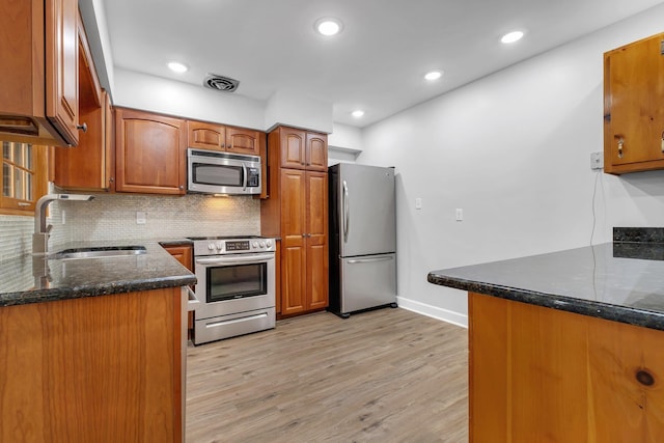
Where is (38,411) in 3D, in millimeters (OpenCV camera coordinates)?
(-781, 506, 812)

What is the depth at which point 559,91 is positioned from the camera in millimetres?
2387

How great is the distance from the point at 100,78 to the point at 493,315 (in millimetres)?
2907

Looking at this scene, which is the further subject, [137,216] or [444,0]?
[137,216]

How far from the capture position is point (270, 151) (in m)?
3.46

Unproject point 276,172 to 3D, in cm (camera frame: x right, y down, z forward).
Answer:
(-60, -53, 330)

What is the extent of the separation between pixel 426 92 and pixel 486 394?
10.3 ft

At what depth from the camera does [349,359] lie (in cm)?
237

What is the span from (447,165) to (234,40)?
231cm

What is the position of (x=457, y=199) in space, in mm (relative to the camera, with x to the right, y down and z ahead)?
(1292, -225, 3148)

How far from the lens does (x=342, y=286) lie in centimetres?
341

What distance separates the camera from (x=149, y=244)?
247cm

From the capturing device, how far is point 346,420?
167cm

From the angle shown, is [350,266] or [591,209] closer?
[591,209]

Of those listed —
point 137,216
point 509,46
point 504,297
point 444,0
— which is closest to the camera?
point 504,297

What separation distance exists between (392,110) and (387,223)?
4.59 feet

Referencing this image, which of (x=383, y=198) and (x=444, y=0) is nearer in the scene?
(x=444, y=0)

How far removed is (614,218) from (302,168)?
2.69 meters

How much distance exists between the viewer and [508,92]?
2.72 m

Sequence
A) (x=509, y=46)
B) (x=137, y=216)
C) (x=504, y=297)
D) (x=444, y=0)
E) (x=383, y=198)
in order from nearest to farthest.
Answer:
1. (x=504, y=297)
2. (x=444, y=0)
3. (x=509, y=46)
4. (x=137, y=216)
5. (x=383, y=198)

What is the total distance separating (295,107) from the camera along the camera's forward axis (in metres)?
3.31

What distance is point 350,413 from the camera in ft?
5.69

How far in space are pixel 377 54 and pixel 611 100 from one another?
64.4 inches
